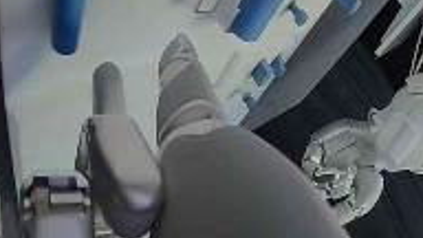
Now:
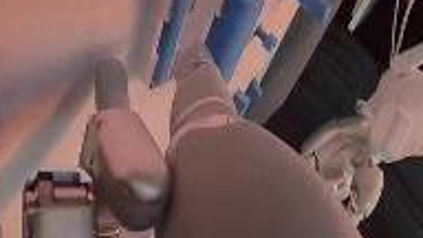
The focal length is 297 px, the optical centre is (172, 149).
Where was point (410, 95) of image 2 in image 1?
[420, 112]
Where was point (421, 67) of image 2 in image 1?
out of view
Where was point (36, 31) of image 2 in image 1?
out of view
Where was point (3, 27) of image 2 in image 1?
out of view
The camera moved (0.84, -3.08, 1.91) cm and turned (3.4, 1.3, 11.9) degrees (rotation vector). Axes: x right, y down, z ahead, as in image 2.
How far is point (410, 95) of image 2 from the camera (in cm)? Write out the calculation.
In image 1: (420, 112)
Lens distortion: too large to triangulate
Depth by eye ≈ 28.8 cm
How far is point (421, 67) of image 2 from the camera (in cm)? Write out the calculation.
In image 1: out of view, so can't triangulate
Depth by eye ≈ 30.0 cm
